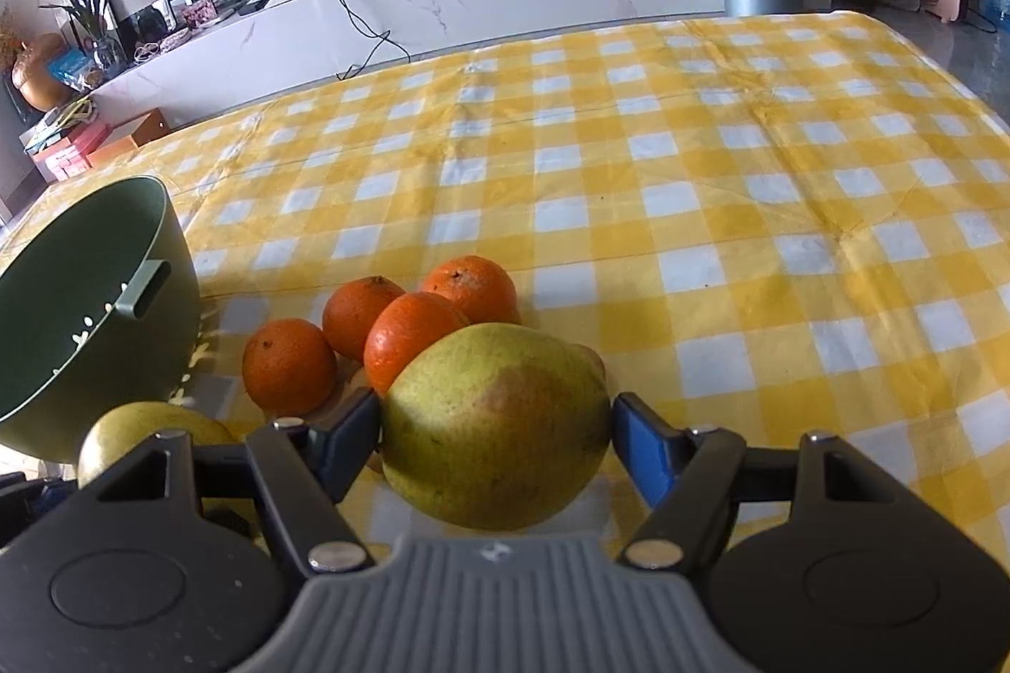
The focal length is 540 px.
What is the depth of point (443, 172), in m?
0.36
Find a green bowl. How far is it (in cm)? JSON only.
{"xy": [46, 292], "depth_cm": 29.4}
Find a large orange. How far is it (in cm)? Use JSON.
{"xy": [419, 318], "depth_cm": 17.6}
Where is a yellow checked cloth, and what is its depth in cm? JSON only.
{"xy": [787, 230], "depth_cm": 25.5}
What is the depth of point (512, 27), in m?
1.57
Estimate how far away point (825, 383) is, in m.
0.19
